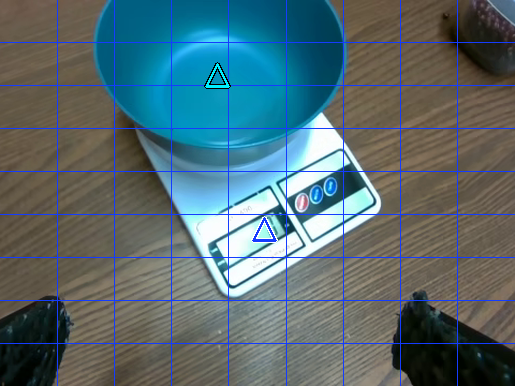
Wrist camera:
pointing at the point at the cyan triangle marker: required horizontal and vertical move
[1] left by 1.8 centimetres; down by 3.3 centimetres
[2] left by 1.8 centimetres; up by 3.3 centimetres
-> [2]
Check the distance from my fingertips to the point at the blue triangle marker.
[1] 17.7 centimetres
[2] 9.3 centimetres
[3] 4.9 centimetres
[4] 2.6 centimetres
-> [1]
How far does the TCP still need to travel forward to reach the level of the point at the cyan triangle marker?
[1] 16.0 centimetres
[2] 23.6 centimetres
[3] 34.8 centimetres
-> [2]
